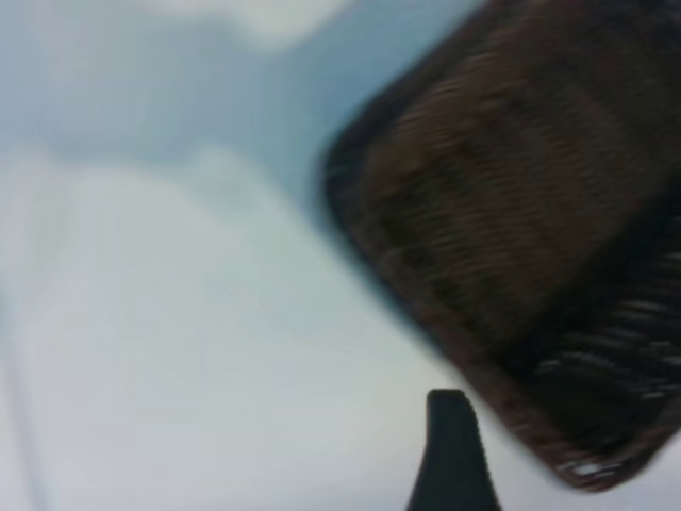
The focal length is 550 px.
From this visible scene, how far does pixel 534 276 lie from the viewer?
0.31 m

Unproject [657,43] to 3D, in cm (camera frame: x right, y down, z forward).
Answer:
(17.9, -11.5, 32.2)

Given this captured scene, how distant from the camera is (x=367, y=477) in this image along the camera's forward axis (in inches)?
11.22

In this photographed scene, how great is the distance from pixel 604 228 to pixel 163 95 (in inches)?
9.68

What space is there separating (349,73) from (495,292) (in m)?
0.14

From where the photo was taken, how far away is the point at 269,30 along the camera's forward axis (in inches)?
10.58

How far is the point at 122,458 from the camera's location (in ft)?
0.84

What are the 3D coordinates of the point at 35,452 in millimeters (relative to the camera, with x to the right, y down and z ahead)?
(-138, 94, 247)

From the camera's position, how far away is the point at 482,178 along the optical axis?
0.30 metres

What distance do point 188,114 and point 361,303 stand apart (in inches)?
4.92

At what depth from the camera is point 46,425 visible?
0.25m

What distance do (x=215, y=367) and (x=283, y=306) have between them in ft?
0.14

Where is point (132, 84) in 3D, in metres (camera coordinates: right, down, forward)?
(-0.098, -0.072, 0.254)

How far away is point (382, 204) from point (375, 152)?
27 millimetres

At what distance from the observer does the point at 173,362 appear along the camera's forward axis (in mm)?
262

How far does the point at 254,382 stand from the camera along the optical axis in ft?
0.89

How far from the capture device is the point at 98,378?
0.25 m

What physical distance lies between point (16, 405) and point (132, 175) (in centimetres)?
11.3
